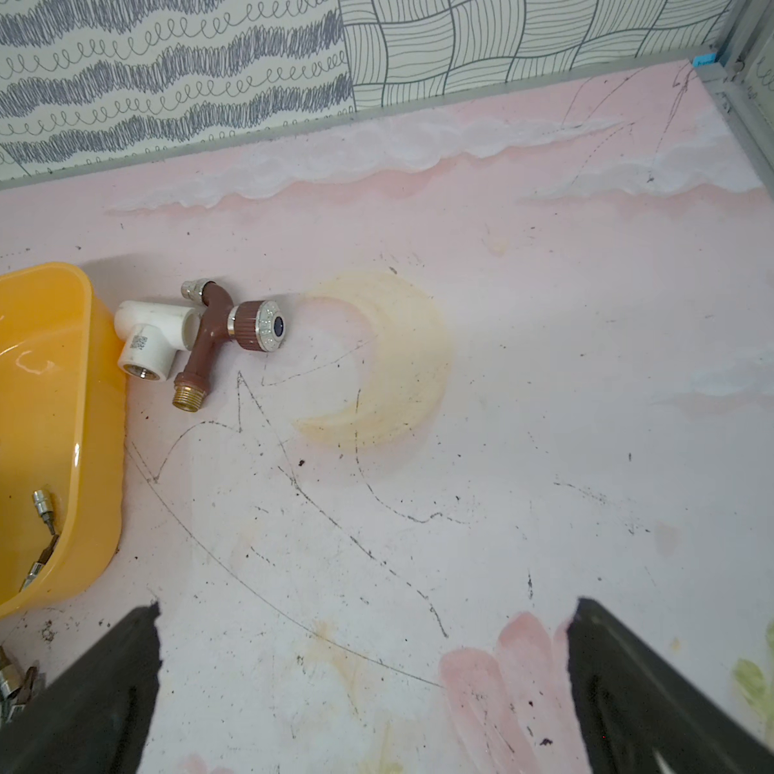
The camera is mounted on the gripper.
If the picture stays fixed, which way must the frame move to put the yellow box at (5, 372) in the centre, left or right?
left

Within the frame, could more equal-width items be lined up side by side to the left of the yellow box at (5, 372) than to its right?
no

